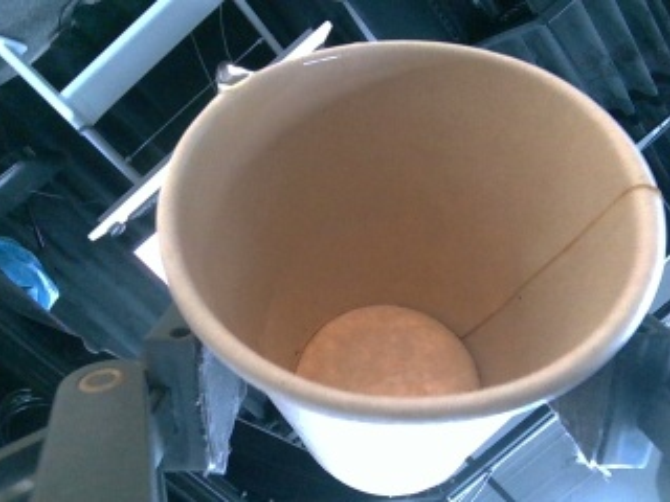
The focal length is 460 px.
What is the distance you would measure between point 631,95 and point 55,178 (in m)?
2.761

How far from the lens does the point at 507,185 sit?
0.095m

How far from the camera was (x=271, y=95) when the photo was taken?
0.282ft

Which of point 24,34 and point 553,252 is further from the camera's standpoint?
point 24,34

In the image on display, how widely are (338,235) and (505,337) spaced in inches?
2.10

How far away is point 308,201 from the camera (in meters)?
0.115

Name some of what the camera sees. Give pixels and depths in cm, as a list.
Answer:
- brown paper cup [403,241]: 13.9 cm

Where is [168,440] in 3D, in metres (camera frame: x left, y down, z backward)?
(0.028, 0.032, -0.076)

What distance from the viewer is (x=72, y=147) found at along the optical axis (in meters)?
1.947

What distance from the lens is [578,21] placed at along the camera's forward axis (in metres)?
2.039

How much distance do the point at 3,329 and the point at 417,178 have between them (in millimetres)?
1332

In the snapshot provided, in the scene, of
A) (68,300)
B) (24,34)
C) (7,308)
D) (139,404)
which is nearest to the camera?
(139,404)

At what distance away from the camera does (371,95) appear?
0.306 feet

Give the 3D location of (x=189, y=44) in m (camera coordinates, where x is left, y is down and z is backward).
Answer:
(0.590, -0.840, -1.857)

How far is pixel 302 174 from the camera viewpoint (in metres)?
0.105

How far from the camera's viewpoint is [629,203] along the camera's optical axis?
0.066 metres

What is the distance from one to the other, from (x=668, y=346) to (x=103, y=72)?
6.544 feet

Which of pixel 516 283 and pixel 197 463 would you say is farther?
pixel 516 283
